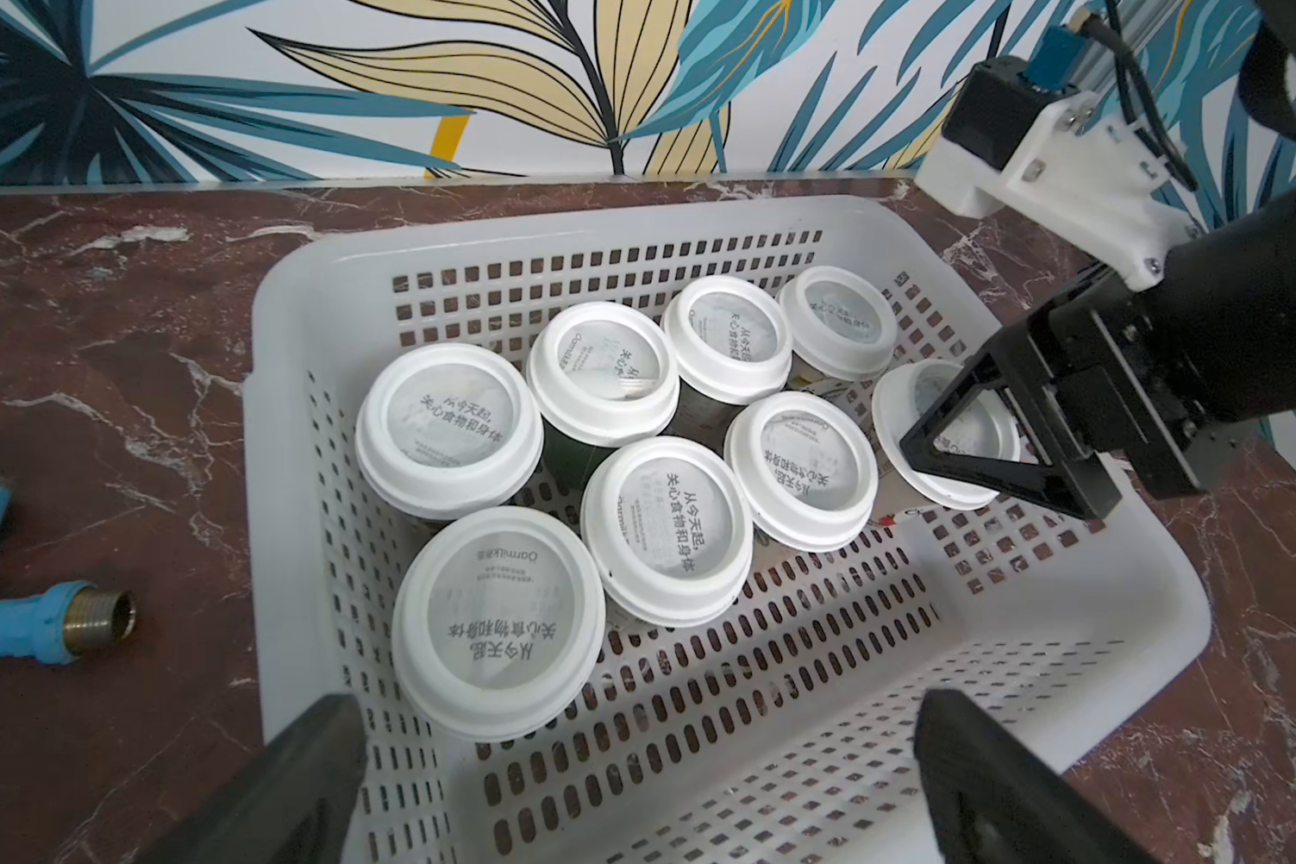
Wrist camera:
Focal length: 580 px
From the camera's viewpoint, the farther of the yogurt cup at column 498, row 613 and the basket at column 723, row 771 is the basket.
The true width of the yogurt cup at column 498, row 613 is 2.7 inches.
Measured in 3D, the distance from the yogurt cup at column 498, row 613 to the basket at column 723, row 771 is 5.1 inches.
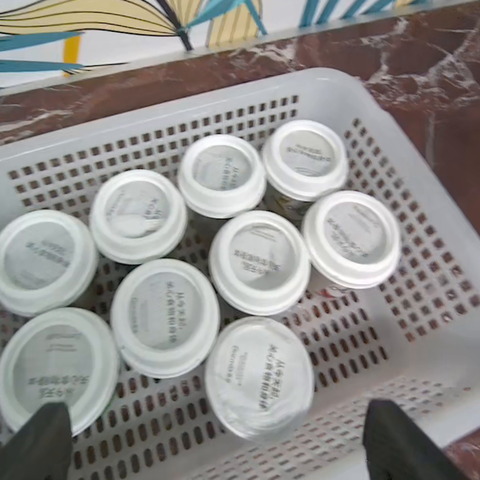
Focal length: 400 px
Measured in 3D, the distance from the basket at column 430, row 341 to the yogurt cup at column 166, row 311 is 7.9 inches.
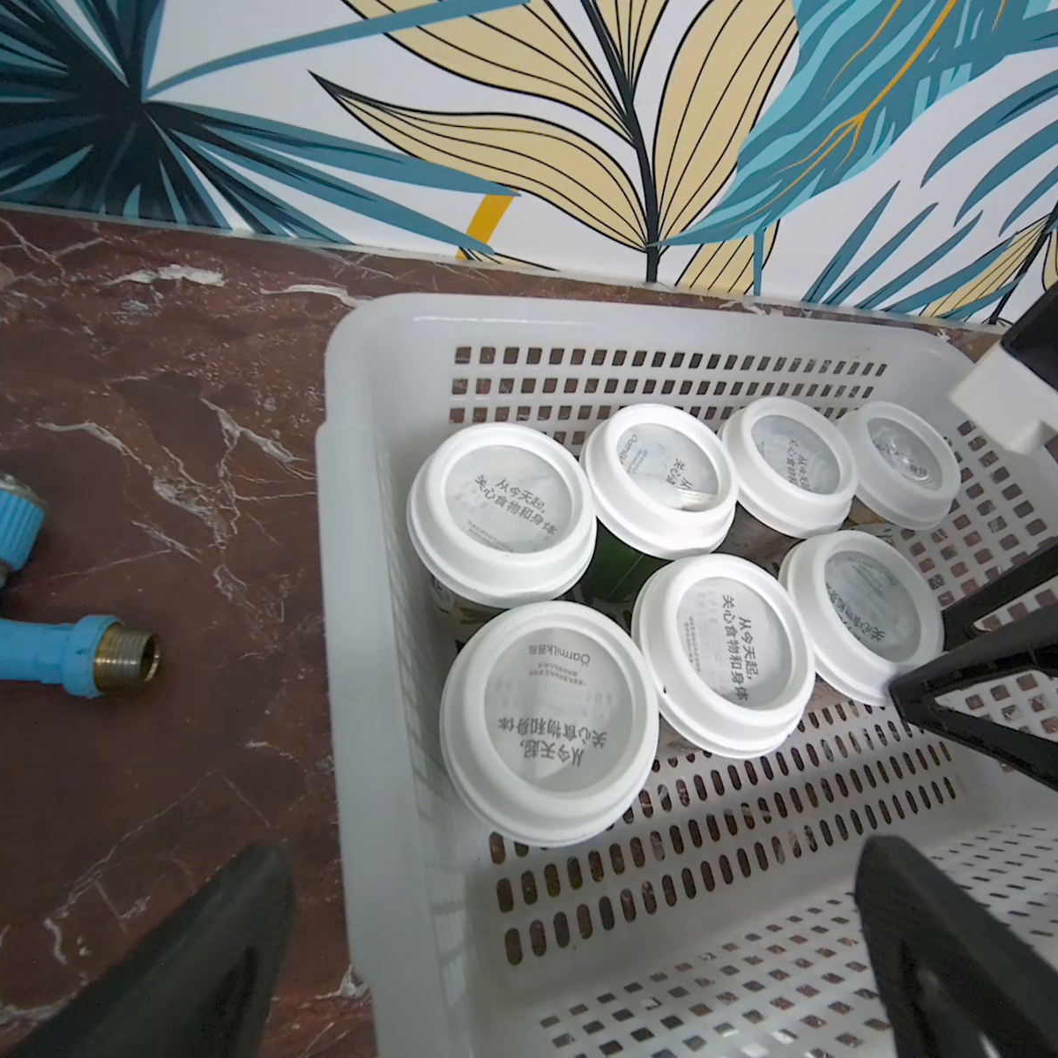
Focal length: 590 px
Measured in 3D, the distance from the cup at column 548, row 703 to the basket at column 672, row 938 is 4.6 inches.
